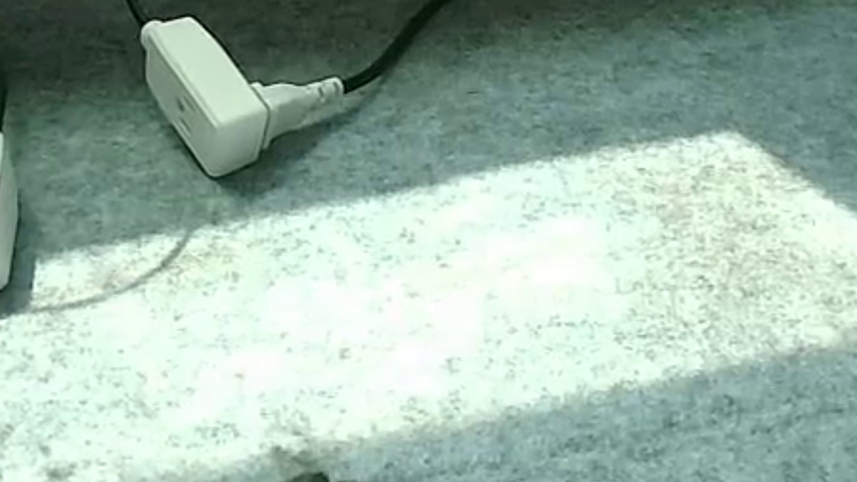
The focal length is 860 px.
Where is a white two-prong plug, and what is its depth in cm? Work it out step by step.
Pixel: (224, 117)
Endpoints: (191, 17), (280, 135)
Size in pixels = √((280 − 191)² + (135 − 17)²) = 148 px
Actual size ≈ 4.9 cm
Depth = focal length × actual size / size in pixels = 860 × 4.9 / 148 = 28.5 cm
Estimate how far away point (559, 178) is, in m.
0.302
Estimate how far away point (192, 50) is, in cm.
29.2
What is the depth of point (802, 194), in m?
0.296
